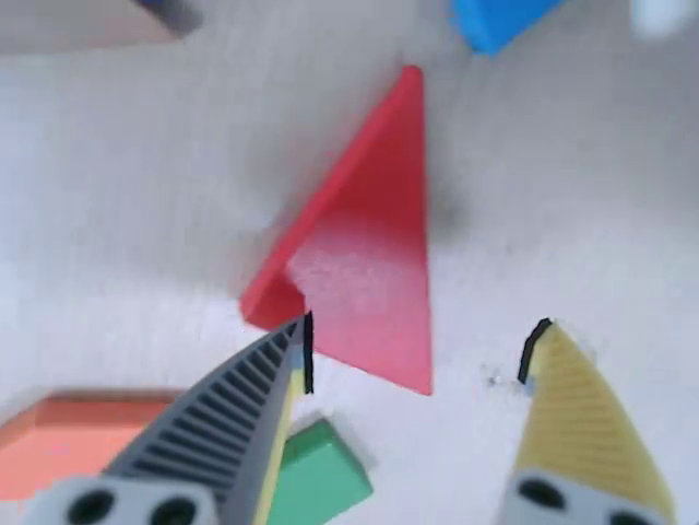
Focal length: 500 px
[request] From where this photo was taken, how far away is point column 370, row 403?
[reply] 15 centimetres
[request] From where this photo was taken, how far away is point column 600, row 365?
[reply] 17 centimetres
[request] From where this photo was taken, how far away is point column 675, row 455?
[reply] 22 centimetres
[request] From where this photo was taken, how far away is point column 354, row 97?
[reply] 11 centimetres
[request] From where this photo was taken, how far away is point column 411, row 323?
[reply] 14 centimetres
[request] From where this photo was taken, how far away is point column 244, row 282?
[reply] 12 centimetres
